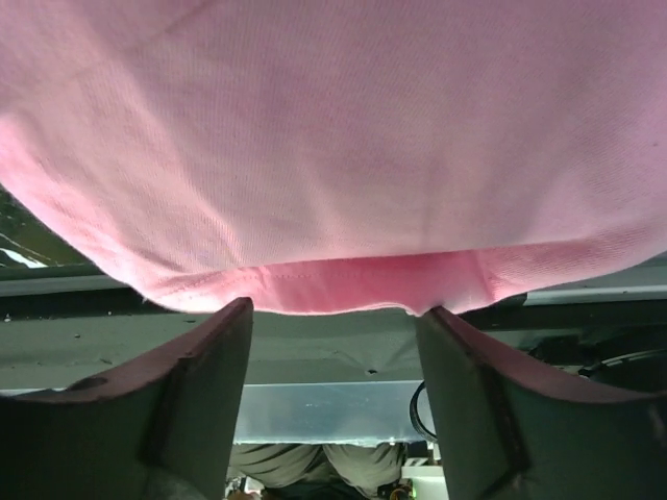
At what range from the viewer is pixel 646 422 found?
0.143 ft

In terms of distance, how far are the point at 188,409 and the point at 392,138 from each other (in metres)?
0.07

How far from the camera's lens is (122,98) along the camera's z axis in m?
0.08

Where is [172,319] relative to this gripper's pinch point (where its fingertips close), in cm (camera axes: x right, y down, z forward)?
(-7.1, 0.9, 2.9)

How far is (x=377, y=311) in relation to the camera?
167 millimetres

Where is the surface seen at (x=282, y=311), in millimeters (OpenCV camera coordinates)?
(-20, 21, 149)

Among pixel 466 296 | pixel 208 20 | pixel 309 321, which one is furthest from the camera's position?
pixel 309 321

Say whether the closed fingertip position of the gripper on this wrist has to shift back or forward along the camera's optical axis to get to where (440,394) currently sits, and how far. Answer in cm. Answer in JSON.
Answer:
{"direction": "back", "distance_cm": 3.2}

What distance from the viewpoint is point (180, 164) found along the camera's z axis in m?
0.09

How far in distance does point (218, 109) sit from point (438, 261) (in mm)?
81

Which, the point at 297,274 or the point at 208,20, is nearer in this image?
the point at 208,20

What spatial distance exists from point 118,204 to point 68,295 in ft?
0.31

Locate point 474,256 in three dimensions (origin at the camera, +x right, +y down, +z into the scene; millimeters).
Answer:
(43, 1, 128)

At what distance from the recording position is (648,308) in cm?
16.0

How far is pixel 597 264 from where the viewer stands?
0.12m

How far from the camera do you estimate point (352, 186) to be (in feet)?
0.32

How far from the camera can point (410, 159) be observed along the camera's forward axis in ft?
0.29

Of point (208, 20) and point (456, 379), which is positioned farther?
point (456, 379)

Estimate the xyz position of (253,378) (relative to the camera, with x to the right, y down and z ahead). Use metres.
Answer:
(-0.053, 0.079, 0.260)

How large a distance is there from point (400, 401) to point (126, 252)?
0.26m

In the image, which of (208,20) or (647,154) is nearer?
(208,20)

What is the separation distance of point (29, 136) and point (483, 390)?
0.11 metres

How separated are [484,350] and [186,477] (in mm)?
71

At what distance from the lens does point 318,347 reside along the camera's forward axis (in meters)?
0.21

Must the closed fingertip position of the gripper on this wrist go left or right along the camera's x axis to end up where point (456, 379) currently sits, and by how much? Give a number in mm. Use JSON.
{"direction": "right", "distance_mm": 31}

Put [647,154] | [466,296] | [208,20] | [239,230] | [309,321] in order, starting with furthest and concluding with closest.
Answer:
1. [309,321]
2. [466,296]
3. [239,230]
4. [647,154]
5. [208,20]

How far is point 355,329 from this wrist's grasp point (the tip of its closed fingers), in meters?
0.04
